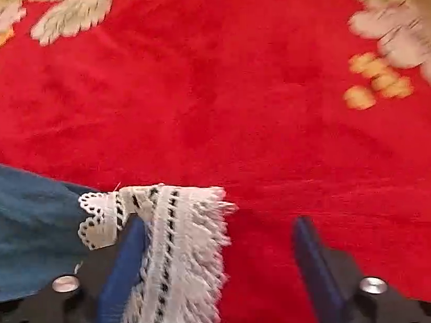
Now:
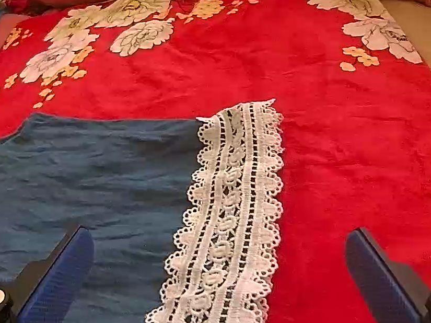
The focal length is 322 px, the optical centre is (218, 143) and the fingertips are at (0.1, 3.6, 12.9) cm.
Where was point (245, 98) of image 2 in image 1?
[179, 147]
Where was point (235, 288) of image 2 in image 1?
out of view
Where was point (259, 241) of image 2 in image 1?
out of view
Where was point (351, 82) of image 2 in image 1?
[360, 131]
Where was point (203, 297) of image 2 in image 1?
out of view
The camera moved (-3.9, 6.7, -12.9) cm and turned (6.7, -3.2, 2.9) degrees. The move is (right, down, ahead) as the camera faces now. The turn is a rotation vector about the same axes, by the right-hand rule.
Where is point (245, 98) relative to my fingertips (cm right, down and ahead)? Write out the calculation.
Match in image 1: (179, 147)
Lens distortion: small
Corrected for the turn = (179, 147) rotated by (-6.7, 3.2, -2.9) degrees = (198, 186)
Disparity in y = 186 - 98 = 88 px
Pixels from centre = 186 - 143 = 43 px
Depth = (focal length * move down - pixels from centre * move ahead) / disparity = (322 * 6.7 - 43 * (-12.9)) / 88 = (2157.4 - (-554.7)) / 88 = 2712.1 / 88 = 30.8 cm
Right of the camera = (x - centre x) * depth / focal length = (245 - 218) * 30.8 / 322 = 2.6 cm
Down from the camera = (y - centre y) * depth / focal length = (98 - 143) * 30.8 / 322 = -4.3 cm
Offset = (right, down, depth) - fingertips = (2.6, -4.3, 30.8) - (0.1, 3.6, 12.9) = (2.5, -7.9, 17.9) cm
Between the fingers? no
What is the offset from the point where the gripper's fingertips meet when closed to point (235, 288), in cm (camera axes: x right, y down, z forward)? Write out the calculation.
Match in image 1: out of view, so can't triangulate
Depth by eye ≈ 15.2 cm
Right of the camera ≈ 0.8 cm
Down from the camera ≈ 7.4 cm
Offset = (right, down, depth) - fingertips = (0.8, 7.4, 15.2) - (0.1, 3.6, 12.9) = (0.7, 3.8, 2.3) cm
Between the fingers? no
